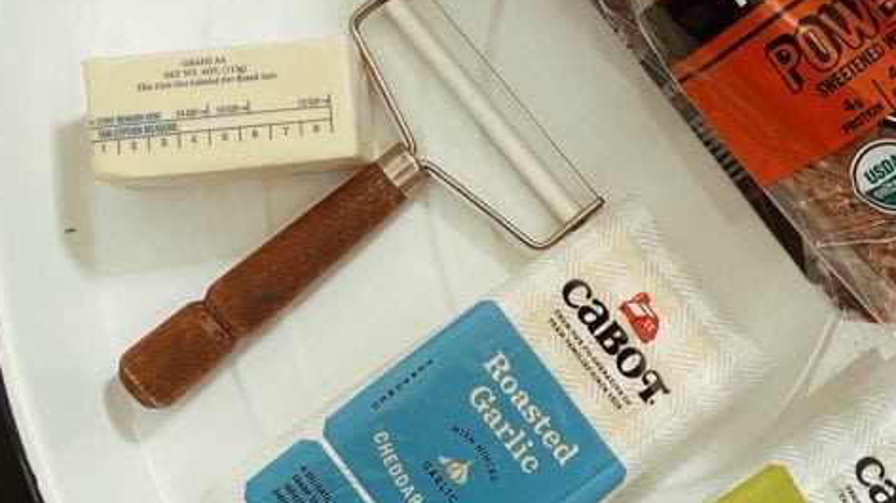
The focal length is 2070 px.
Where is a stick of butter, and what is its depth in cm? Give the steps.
Location: (226, 111)
Opposite edges: (92, 120), (365, 101)
Size in pixels = sqrt((365 - 92)^2 + (120 - 101)^2) = 274 px
Actual size: about 10.8 cm
Depth = focal length * actual size / size in pixels = 2070 * 10.8 / 274 = 81.6 cm
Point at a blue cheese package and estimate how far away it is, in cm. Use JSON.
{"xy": [473, 452], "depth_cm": 82.5}
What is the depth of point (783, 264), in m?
0.855
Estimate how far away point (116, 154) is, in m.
0.807
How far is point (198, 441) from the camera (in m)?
0.849
